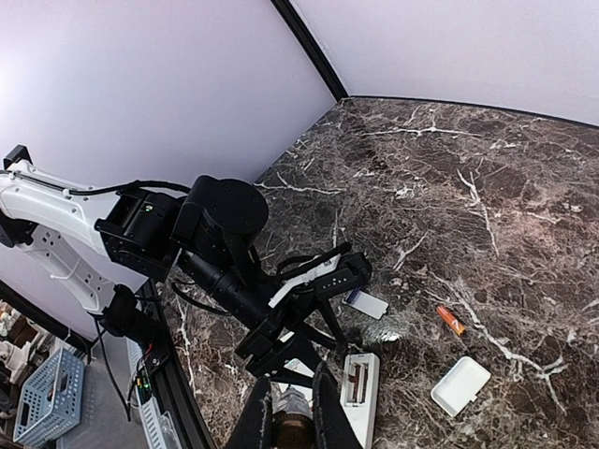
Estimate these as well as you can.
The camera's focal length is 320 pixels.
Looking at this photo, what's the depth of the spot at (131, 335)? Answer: 54.5 centimetres
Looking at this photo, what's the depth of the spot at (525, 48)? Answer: 35.5 centimetres
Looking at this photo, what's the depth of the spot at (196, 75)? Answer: 67.4 centimetres
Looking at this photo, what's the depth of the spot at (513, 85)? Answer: 42.7 centimetres
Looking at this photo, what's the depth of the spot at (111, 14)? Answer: 52.4 centimetres
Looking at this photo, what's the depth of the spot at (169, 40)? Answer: 61.4 centimetres
